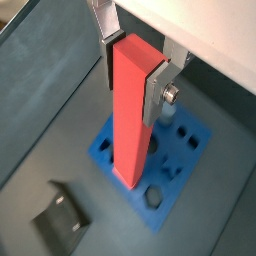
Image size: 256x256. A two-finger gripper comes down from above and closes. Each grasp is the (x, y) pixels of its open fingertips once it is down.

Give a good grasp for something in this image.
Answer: [[163, 179], [177, 154]]

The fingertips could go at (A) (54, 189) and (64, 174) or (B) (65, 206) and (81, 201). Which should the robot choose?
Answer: B

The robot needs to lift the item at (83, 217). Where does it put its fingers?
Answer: [[67, 211], [78, 195]]

